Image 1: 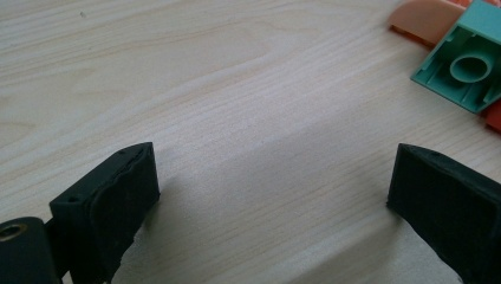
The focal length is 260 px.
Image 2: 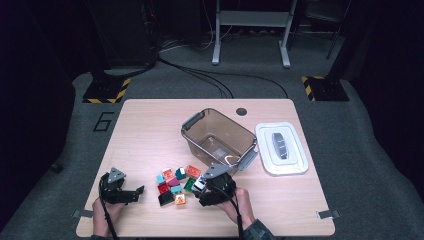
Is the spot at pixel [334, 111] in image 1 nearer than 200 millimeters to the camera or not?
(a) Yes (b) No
a
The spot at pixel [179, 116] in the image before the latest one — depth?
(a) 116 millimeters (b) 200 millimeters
a
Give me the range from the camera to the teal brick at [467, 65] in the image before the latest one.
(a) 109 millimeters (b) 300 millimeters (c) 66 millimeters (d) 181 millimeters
a
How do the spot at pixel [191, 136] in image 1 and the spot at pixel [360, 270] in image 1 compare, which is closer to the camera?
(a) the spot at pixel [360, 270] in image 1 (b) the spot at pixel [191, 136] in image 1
a
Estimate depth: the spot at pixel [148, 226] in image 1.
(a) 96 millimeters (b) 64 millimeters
a
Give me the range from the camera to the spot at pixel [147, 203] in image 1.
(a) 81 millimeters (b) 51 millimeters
a
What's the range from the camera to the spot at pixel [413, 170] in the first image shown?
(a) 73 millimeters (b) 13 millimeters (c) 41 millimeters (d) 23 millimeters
a
